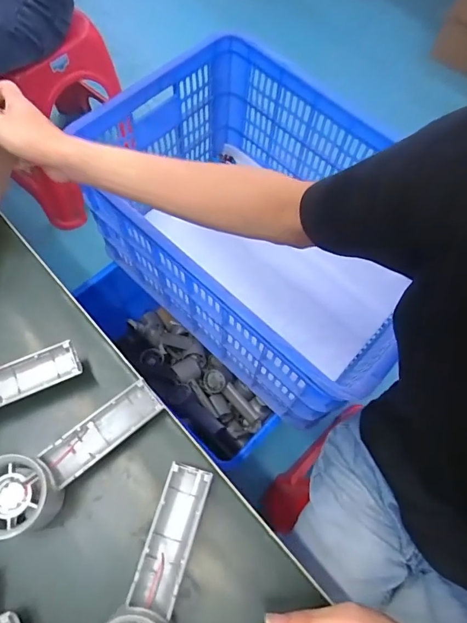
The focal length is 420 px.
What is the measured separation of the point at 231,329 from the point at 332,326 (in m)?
0.290

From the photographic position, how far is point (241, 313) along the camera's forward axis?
0.573 metres

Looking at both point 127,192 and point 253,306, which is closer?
point 127,192

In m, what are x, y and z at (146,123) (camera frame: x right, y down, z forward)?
(-0.154, -0.330, 0.744)

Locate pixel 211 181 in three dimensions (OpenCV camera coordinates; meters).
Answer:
(-0.022, -0.131, 0.427)

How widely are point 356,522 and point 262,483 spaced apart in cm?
53.4

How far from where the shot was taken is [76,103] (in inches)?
54.78

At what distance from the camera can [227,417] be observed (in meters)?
0.944

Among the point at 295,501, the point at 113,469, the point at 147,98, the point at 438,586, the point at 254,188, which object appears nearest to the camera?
the point at 113,469

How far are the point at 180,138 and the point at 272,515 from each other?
0.824 metres

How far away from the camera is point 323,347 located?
86.1cm

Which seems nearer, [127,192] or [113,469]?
[113,469]

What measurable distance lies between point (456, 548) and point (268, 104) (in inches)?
29.75

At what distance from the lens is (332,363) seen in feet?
2.750

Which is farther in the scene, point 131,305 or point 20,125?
point 131,305

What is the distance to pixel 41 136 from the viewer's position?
411mm

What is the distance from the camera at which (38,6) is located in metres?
0.813

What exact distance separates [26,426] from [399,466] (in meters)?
0.420

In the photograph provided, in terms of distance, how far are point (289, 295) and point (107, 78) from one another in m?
0.749

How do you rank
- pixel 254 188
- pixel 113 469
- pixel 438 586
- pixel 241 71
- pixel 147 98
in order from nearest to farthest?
pixel 113 469 < pixel 254 188 < pixel 438 586 < pixel 147 98 < pixel 241 71

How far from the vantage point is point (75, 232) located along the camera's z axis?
52.20 inches

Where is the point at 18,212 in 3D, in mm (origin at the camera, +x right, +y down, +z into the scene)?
(-617, -284, 1218)

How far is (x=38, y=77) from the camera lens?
94.9 centimetres
